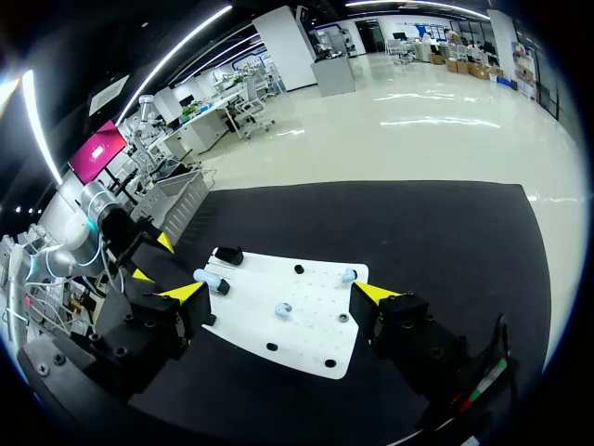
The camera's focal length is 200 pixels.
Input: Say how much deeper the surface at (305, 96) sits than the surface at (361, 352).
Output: 142.5 in
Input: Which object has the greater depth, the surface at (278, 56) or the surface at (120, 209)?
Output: the surface at (278, 56)
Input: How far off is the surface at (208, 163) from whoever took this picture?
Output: 121.0 in
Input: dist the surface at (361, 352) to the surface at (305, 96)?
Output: 182.3 in
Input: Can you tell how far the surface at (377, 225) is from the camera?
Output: 11.6 in
